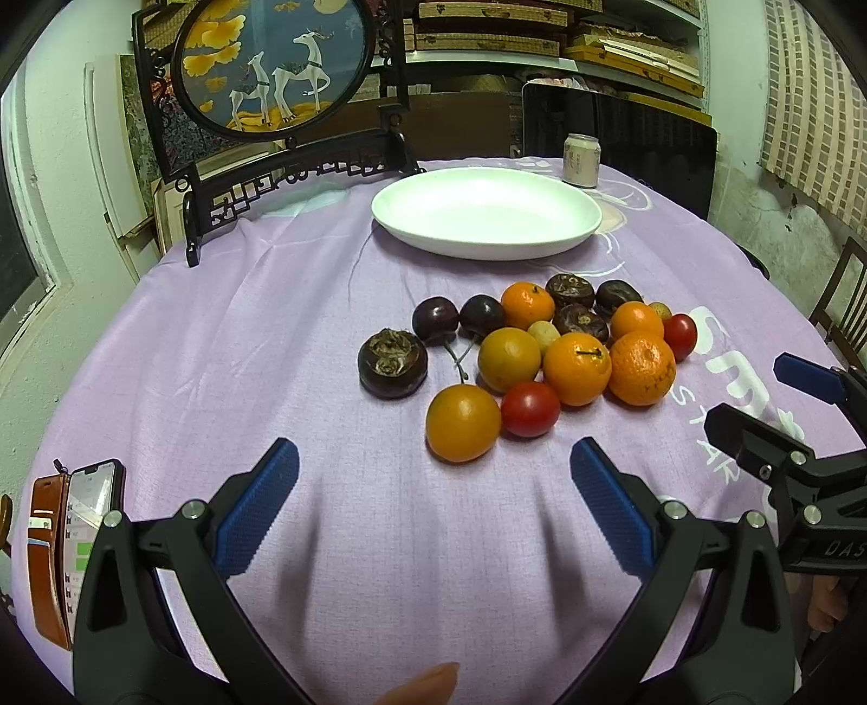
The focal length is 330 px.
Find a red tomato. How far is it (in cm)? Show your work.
Position in the image: (531, 405)
Opposite edges: (530, 381), (530, 437)
Apparent size = 437 - 381 = 56 px
Physical size: about 2.8 cm
Distance from the camera = focal length * physical size / apparent size = 330 * 2.8 / 56 = 16.5 cm
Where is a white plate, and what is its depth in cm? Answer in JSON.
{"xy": [465, 211], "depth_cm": 38.4}
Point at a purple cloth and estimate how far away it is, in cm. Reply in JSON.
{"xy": [395, 564], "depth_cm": 12.2}
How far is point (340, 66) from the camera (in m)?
0.36
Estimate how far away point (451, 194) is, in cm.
41.4
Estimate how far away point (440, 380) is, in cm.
19.9
